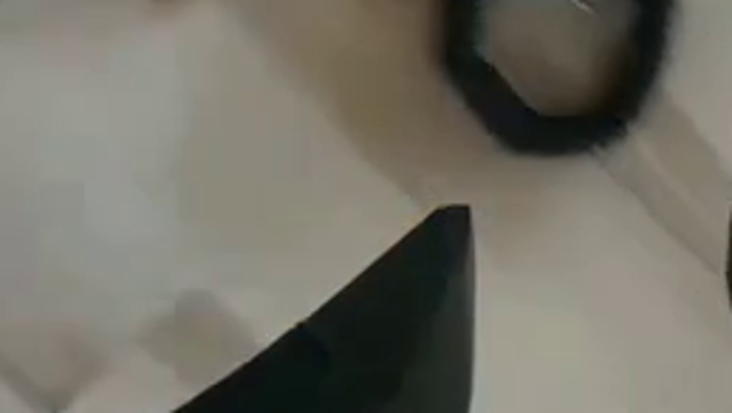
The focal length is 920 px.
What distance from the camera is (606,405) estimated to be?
0.211 metres

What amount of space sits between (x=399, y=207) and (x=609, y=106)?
0.166ft

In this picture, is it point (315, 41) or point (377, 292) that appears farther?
point (315, 41)

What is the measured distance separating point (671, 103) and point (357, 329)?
141 millimetres

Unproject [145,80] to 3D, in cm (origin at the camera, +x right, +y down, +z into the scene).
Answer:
(-4.5, -2.7, 20.1)

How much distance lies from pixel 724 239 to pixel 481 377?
0.063 meters

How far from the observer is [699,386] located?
209 millimetres

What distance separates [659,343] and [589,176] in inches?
1.68

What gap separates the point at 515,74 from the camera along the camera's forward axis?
0.195 m

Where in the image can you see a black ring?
[558,38]

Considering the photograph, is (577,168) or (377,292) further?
(577,168)

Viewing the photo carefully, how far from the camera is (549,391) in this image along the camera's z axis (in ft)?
0.693

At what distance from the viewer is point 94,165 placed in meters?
0.205

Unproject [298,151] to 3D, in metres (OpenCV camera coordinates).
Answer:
(-0.014, -0.012, 0.202)

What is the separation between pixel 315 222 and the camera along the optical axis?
20.5 centimetres

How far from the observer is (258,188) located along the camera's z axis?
0.204m

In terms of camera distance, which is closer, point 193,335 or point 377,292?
point 377,292

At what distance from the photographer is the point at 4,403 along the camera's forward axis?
0.715ft
